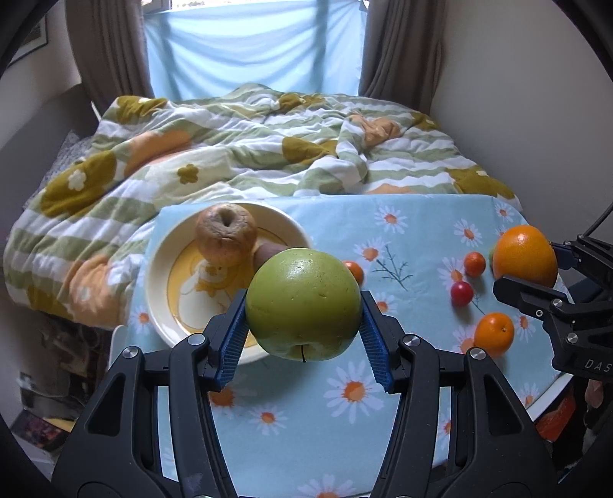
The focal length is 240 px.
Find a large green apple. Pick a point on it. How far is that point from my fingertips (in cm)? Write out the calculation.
Where the fingertips would meet: at (304, 296), depth ~ 13.1 cm
Large green apple: at (303, 296), depth ~ 8.8 cm
Forward = object depth - fingertip depth = 8.8 - 13.1 = -4.3 cm
Right of the fingertips ~ 0.0 cm
Down from the fingertips ~ -1.1 cm
Distance = sqrt(forward**2 + right**2 + down**2) = sqrt((-4.3)**2 + 0.0**2 + (-1.1)**2) = 4.4 cm
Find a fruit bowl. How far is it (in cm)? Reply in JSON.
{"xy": [186, 291], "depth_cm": 24.8}
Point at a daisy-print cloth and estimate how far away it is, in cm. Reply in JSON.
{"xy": [301, 429], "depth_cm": 17.0}
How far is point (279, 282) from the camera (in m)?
0.091
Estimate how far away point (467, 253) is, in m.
0.304
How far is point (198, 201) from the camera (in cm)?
60.3
